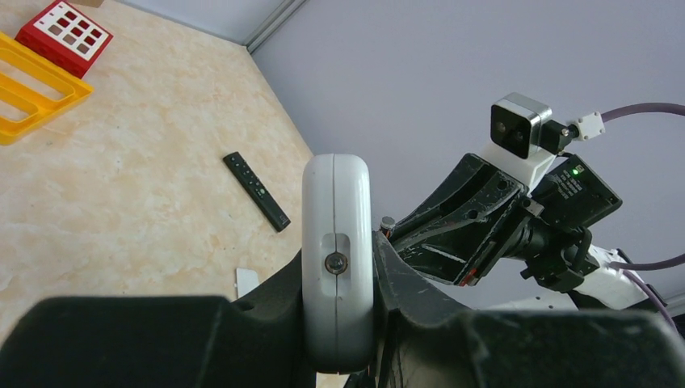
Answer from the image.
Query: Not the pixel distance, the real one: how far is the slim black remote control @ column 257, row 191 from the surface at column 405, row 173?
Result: 40.1 centimeters
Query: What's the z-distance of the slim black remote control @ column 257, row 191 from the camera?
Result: 57.6 centimeters
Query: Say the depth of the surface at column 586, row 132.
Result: 26.4 centimeters
